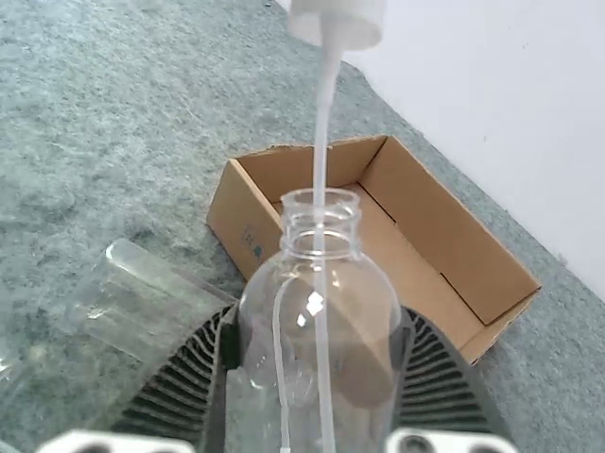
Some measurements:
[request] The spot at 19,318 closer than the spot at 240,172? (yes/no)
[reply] Yes.
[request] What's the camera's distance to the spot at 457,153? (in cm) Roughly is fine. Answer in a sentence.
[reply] The depth is 46cm.
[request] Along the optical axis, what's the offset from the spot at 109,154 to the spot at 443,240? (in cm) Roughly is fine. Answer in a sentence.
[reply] That's about 5cm.
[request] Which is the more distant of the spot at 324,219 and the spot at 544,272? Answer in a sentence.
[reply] The spot at 544,272 is deeper.
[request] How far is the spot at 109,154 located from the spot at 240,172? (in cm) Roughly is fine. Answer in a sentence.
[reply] That's roughly 10cm.
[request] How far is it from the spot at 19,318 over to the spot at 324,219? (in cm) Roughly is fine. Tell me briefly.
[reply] Around 15cm.
